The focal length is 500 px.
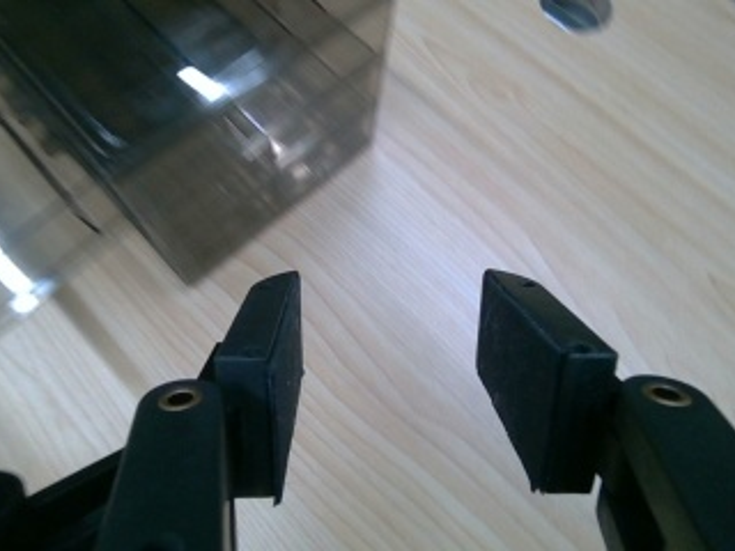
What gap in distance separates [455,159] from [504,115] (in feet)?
0.150

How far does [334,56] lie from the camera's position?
20.2 centimetres

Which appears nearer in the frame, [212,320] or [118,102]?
[118,102]

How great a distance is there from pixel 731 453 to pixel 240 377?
0.201ft

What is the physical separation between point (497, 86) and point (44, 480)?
32.6cm

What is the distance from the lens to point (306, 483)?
0.750ft

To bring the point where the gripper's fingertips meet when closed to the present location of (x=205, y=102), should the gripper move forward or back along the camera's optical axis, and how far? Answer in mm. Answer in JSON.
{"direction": "forward", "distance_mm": 60}

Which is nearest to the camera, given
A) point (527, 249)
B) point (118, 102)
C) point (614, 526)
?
point (614, 526)

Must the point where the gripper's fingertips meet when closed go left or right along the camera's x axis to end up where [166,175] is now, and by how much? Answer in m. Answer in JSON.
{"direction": "left", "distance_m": 0.077}

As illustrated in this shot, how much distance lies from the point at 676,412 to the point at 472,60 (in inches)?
11.89

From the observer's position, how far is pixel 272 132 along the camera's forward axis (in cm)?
20.8

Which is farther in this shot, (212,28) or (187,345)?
(187,345)

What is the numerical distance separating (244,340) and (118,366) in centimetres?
19.6

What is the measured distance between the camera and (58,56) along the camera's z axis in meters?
0.178

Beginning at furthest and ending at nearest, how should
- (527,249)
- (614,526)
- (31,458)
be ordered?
(527,249) → (31,458) → (614,526)

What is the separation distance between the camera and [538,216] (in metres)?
0.286

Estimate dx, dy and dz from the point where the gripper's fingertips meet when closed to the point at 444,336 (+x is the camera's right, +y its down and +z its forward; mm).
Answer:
(35, 25, 145)

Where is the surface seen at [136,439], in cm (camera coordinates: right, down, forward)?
(-2.8, 2.0, 5.9)

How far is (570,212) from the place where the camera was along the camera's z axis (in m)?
0.289

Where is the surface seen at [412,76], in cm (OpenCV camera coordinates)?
(2.8, -12.5, 31.3)

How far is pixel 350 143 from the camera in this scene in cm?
27.3

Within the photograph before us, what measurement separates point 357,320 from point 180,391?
0.190m

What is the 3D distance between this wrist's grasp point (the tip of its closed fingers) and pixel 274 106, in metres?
0.119

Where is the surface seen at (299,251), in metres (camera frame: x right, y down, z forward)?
(-0.037, -0.013, 0.268)

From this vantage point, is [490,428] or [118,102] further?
[490,428]

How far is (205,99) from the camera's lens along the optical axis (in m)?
0.173

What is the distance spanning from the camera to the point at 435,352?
254 millimetres
